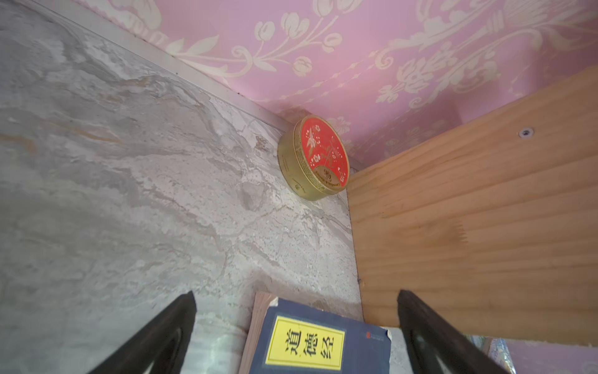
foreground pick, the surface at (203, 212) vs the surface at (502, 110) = surface at (203, 212)
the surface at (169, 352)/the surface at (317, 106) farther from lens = surface at (317, 106)
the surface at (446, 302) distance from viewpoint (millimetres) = 221
